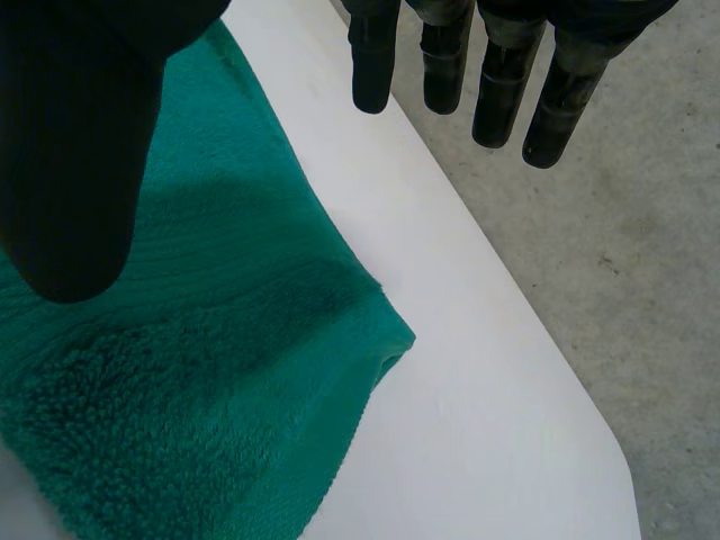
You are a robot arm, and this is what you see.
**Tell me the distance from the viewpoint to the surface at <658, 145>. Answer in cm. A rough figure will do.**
50 cm

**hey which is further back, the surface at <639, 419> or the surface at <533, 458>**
the surface at <639, 419>

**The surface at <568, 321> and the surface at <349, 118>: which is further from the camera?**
the surface at <568, 321>

